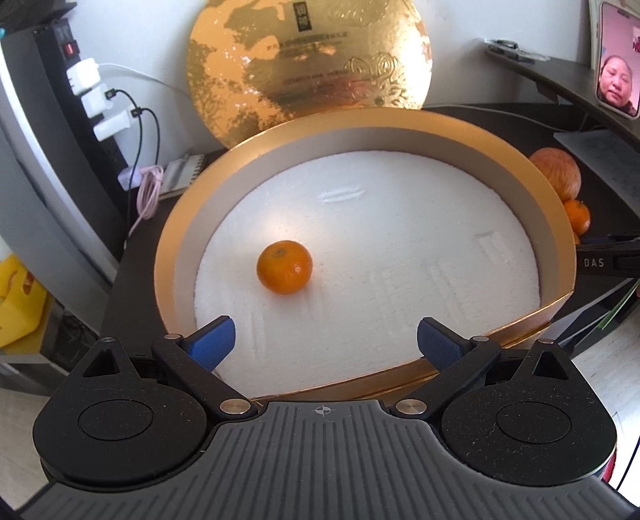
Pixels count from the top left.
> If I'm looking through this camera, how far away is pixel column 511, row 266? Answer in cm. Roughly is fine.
Around 24 cm.
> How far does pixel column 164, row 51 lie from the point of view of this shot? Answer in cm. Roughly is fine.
Around 36 cm.
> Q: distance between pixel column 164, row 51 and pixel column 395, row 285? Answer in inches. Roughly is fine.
Around 20 in.
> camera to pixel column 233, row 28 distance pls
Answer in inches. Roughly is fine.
Around 12 in.
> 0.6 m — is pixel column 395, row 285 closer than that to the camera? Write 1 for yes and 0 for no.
1
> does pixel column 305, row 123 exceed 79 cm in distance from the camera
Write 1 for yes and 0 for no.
0
